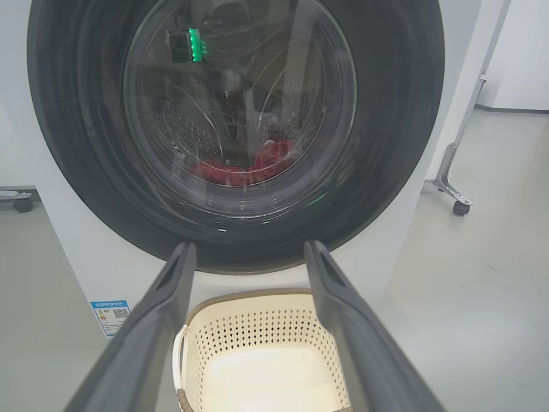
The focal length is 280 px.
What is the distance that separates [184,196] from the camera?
41.4 centimetres

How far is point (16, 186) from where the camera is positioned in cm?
89.1

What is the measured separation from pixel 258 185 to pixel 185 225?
5.25 inches

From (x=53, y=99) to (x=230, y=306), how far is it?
1.363 ft

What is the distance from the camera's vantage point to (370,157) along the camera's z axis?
0.40 meters

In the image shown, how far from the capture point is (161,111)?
38.1cm

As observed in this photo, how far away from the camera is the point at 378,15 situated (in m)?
0.31

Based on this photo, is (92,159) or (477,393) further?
(477,393)

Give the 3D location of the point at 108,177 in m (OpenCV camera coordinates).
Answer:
(-0.221, -0.038, 0.353)

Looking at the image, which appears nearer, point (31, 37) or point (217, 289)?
point (31, 37)

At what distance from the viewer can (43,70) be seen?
262mm

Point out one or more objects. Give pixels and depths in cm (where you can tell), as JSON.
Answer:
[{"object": "white washing machine", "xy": [68, 245], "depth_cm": 41.0}, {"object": "cream basket", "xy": [257, 344], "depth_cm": 55.3}, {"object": "wheeled metal stand leg", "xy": [453, 194]}]

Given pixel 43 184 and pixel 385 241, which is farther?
pixel 385 241

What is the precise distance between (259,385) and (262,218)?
1.031 feet

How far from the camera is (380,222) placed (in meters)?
0.48

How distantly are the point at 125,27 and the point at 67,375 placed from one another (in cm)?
54.5

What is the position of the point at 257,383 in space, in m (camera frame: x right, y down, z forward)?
(-0.031, 0.326, 0.492)

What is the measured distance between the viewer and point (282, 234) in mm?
432
